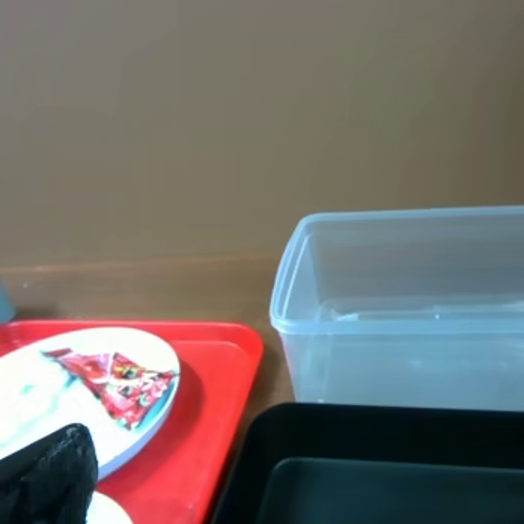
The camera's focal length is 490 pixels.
Which way, up or down in the image, would the red tray seen at (161, 487) have to slide to end up at the white plate seen at (14, 401)?
Up
Please determine whether the black tray seen at (353, 473) is within 20 inches of the gripper's fingertips in straight-line distance. (Y/N)
Y
left or right: which way does the white plate seen at (14, 401) go to reach the black tray seen at (353, 473)?
Right
which way does the black tray seen at (353, 473) need to move to get to the red tray seen at (161, 487)? left or right?
Left
